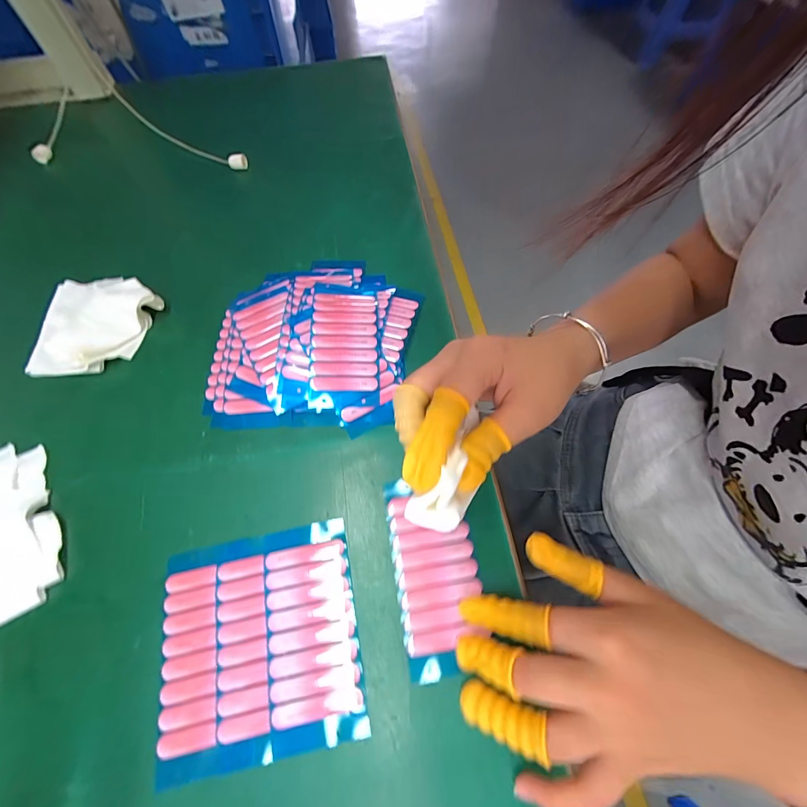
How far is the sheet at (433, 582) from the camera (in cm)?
23.6
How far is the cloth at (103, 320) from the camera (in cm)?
31.8
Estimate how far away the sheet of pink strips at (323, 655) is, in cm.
22.3
